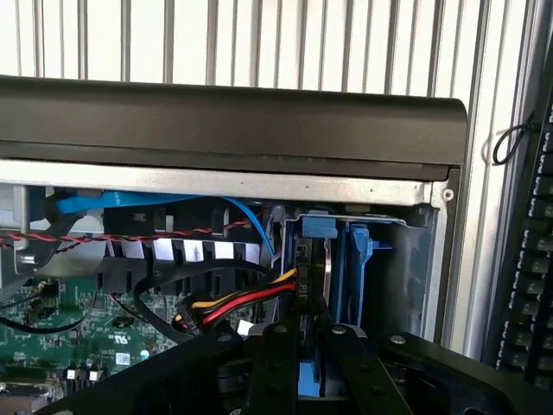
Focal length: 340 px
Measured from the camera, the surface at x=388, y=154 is 14 cm away.
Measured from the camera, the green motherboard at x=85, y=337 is 32 cm away.
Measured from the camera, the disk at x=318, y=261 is 17 cm away.
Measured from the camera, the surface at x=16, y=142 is 15 cm away.
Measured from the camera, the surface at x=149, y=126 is 15 cm away.
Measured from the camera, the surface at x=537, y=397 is 7 cm away.
